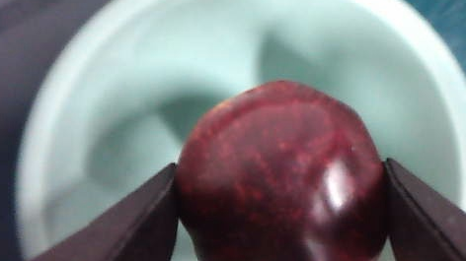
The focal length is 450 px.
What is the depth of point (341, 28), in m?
0.15
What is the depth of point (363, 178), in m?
0.11
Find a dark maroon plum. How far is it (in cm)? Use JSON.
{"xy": [283, 191], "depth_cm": 10.3}
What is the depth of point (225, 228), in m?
0.10
